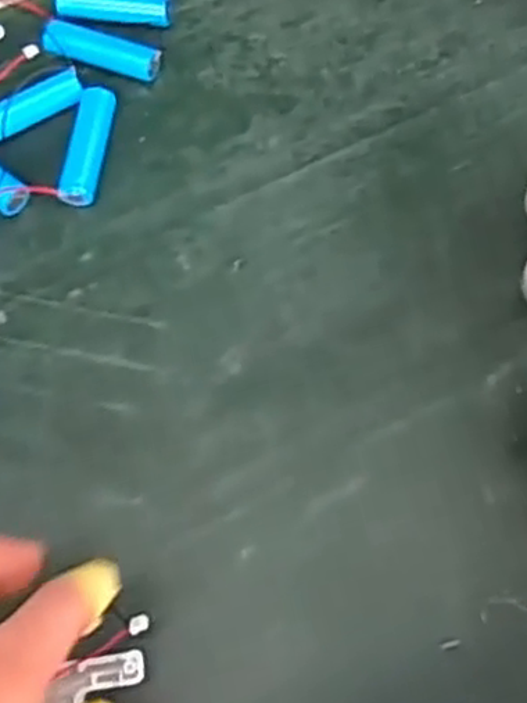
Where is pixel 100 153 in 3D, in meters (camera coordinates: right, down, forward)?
(-0.067, -0.082, 0.362)

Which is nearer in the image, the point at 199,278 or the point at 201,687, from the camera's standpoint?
the point at 201,687

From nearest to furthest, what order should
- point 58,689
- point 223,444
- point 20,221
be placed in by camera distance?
1. point 58,689
2. point 223,444
3. point 20,221

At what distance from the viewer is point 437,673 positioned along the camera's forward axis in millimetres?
302

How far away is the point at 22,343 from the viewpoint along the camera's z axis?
346 millimetres

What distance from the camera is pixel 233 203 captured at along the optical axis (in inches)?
14.21

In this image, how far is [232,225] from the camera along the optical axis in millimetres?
357

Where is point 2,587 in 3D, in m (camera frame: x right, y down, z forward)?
(-0.075, 0.067, 0.272)

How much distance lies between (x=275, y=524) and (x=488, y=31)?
235 mm

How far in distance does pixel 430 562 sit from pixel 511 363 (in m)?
0.078

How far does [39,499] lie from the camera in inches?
12.87

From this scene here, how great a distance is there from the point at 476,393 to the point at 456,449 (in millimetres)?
23

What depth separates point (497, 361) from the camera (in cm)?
33.3

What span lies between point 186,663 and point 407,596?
0.248 feet

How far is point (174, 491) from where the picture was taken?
324mm

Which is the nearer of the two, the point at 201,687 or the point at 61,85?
the point at 201,687

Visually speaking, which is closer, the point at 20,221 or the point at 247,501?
the point at 247,501

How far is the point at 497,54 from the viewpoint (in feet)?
1.243

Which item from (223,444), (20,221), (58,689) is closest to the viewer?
(58,689)

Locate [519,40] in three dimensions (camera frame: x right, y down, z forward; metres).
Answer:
(0.115, -0.140, 0.381)

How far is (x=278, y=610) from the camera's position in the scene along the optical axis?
1.017ft

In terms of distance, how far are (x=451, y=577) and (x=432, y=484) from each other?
3.1cm

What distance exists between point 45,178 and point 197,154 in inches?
2.49
